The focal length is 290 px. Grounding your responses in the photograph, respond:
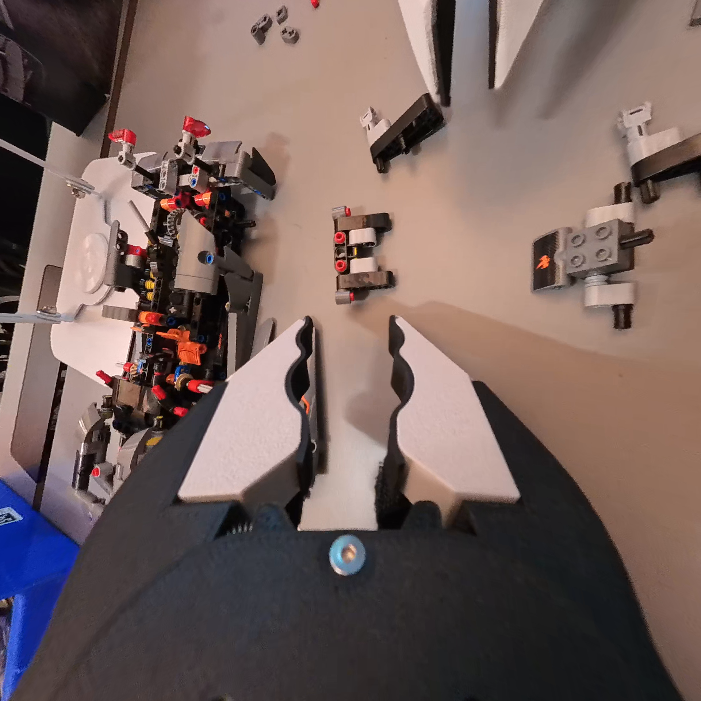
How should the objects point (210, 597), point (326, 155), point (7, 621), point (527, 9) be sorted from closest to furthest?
point (210, 597) → point (527, 9) → point (326, 155) → point (7, 621)

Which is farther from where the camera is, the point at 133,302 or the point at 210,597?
the point at 133,302

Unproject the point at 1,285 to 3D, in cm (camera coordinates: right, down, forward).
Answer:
(-99.6, -18.6, 83.9)

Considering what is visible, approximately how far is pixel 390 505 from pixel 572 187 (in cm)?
17.2

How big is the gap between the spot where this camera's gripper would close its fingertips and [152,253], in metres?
0.150

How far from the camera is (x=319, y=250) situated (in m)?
0.187

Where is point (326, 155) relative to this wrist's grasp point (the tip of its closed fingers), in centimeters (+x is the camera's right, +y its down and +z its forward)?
(-1.5, -11.0, 3.7)

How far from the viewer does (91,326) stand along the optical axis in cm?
30.6

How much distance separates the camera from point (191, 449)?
71mm

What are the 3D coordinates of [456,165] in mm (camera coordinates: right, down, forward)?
(54, -96, 152)

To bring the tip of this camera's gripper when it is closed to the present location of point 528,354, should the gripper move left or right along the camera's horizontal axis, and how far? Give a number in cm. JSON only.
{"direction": "right", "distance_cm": 8.0}

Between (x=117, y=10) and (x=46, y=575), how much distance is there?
0.570 meters

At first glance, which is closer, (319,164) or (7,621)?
(319,164)

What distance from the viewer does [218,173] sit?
190 mm

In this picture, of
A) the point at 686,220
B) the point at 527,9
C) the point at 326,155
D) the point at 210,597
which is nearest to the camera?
the point at 210,597

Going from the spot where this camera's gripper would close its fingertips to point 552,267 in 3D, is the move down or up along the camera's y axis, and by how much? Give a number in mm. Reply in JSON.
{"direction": "up", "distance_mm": 19}

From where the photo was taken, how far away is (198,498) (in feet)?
0.202

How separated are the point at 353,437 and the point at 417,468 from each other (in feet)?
0.340

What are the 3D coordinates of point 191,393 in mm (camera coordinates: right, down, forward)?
(-110, 30, 204)

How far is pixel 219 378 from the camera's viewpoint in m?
0.206

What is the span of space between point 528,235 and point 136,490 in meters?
0.168

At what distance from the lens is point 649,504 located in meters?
0.110

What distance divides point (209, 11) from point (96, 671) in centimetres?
41.1

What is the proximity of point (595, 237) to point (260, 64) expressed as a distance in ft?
0.857

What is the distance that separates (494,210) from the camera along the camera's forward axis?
14.2cm

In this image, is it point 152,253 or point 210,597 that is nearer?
point 210,597

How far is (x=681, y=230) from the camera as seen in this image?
0.112 m
